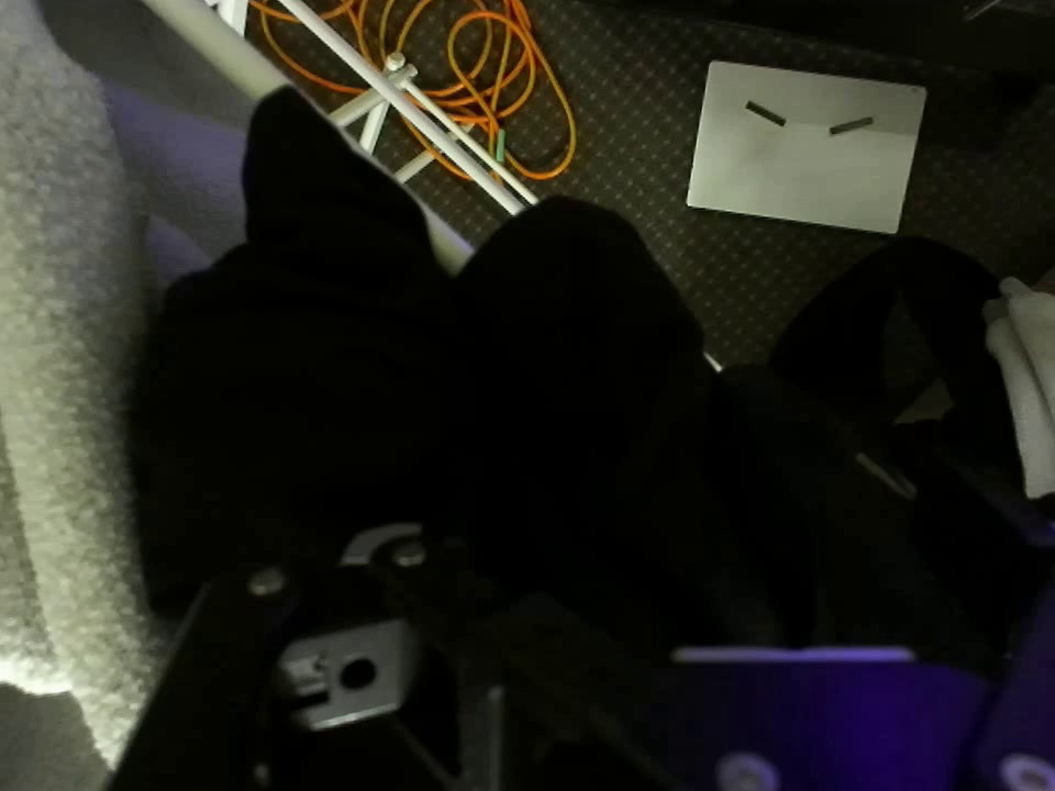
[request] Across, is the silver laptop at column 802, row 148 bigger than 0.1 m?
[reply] Yes.
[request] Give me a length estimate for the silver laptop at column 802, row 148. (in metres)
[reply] I'd guess 0.300 m.
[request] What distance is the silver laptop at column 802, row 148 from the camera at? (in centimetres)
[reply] Around 112.4 cm.
